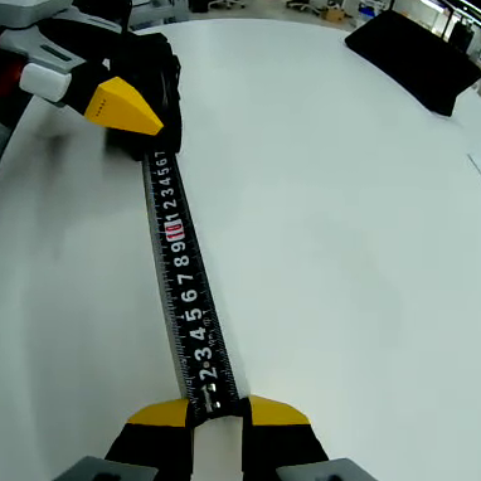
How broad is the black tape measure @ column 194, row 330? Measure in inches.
approx. 1 inch
